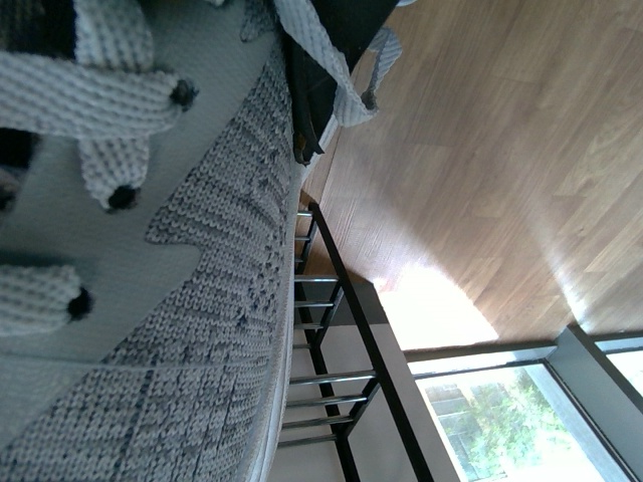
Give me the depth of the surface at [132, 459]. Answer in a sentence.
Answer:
From the viewpoint of this photo, the surface at [132, 459] is 62 millimetres away.
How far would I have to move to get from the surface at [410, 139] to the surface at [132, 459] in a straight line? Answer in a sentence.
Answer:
The segment joining the surface at [410, 139] and the surface at [132, 459] has a length of 711 millimetres.
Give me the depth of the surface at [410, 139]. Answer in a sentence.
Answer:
From the lens, the surface at [410, 139] is about 716 millimetres away.
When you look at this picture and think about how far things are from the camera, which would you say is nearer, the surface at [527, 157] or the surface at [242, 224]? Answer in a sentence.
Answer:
Depth-wise, of the surface at [527, 157] and the surface at [242, 224], the nearer is the surface at [242, 224].
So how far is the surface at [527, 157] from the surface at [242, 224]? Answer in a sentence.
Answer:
Between the surface at [527, 157] and the surface at [242, 224], the distance is 894 millimetres.
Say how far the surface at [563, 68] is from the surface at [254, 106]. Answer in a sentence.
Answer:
From the surface at [563, 68] to the surface at [254, 106] it is 822 millimetres.
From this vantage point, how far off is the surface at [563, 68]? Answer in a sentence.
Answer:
The photo places the surface at [563, 68] at a depth of 708 millimetres.
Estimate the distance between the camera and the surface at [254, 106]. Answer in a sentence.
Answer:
The camera sees the surface at [254, 106] at a depth of 71 millimetres.
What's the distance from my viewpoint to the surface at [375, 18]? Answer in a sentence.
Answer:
The camera is separated from the surface at [375, 18] by 63 millimetres.
